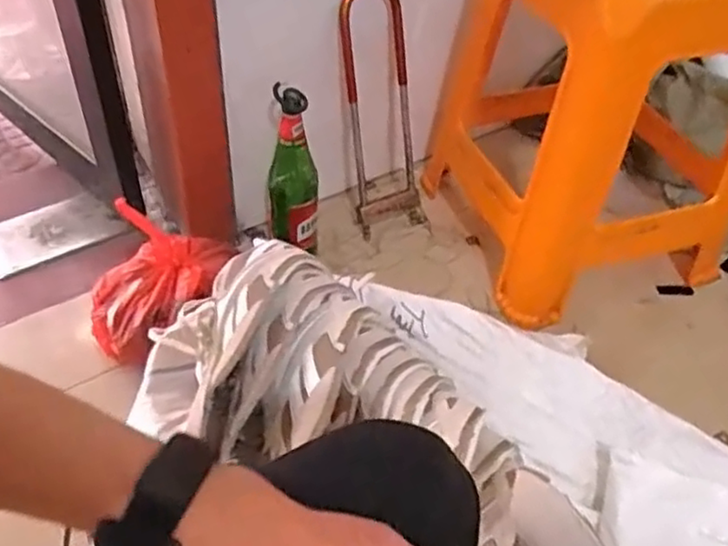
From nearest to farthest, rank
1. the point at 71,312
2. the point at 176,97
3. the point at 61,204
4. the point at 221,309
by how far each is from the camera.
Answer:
the point at 221,309 < the point at 71,312 < the point at 61,204 < the point at 176,97

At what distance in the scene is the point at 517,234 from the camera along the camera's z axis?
0.889 metres

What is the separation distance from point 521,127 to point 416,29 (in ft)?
1.053

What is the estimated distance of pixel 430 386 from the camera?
0.621 metres

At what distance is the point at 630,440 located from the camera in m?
0.764

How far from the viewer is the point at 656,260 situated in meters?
1.057

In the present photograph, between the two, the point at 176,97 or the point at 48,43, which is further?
the point at 48,43

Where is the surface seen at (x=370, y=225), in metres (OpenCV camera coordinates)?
(0.011, -0.076, 1.046)

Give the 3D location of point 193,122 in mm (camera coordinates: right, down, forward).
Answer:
(-306, -271, 1180)

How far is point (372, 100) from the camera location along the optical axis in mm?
1042

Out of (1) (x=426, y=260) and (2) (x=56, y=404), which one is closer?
(2) (x=56, y=404)

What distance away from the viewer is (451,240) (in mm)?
1048

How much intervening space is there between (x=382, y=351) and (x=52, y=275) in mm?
584

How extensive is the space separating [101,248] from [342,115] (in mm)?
419

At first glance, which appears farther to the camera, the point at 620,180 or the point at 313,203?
the point at 620,180

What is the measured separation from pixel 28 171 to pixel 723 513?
108.6cm

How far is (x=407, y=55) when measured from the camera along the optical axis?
1.024m

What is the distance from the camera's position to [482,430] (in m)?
0.590

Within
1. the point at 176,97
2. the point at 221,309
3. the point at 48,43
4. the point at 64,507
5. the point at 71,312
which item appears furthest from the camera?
the point at 48,43

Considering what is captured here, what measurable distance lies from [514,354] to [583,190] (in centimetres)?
23.2

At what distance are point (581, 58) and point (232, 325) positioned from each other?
484 millimetres

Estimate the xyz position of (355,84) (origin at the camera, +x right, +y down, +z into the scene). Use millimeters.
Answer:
(-13, -293, 1017)

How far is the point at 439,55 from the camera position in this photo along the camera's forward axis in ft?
3.482
